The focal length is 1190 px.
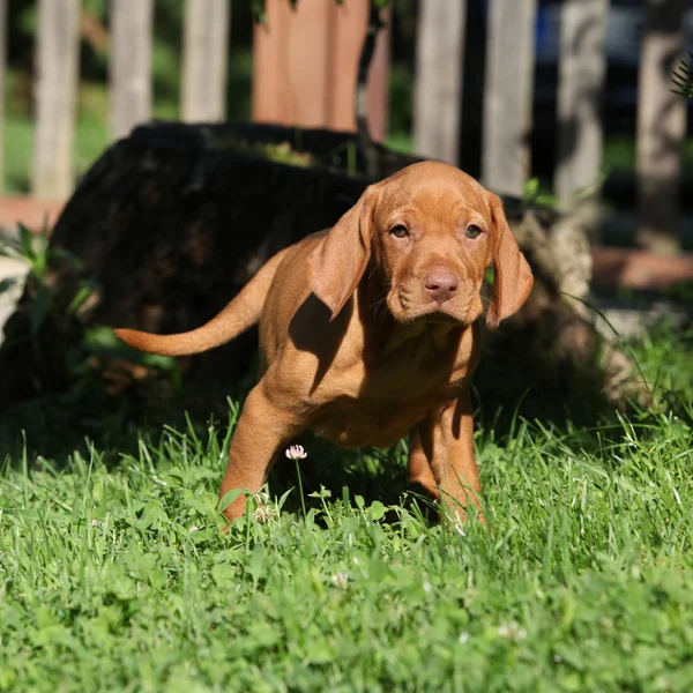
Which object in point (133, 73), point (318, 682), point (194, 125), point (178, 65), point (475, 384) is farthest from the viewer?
point (178, 65)

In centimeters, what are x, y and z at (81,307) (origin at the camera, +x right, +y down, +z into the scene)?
(-109, -16, 490)

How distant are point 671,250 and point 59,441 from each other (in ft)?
12.6

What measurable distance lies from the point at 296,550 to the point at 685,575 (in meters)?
0.94

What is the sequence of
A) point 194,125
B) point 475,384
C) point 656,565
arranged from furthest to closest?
point 194,125 → point 475,384 → point 656,565

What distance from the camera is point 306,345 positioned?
10.5 ft

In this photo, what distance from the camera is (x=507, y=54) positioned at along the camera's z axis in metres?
6.75

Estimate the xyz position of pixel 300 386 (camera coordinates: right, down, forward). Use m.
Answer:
(-0.12, 0.10, 3.14)

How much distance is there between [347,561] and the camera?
282cm

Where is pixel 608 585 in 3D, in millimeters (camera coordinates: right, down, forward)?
(535, 488, 2439)

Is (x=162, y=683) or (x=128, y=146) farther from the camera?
(x=128, y=146)

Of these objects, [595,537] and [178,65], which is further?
[178,65]

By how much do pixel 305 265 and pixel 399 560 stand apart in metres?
0.95

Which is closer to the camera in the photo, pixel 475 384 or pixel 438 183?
pixel 438 183

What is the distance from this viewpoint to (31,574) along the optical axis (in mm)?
2906

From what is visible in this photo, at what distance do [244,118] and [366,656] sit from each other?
41.7 feet

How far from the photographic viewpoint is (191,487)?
343 centimetres

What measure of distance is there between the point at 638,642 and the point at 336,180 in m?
2.71

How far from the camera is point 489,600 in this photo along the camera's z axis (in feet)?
8.12

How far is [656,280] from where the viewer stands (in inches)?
267

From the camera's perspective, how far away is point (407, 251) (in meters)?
3.01

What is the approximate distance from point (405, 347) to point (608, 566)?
2.77 ft

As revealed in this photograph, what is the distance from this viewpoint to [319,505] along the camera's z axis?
11.8ft
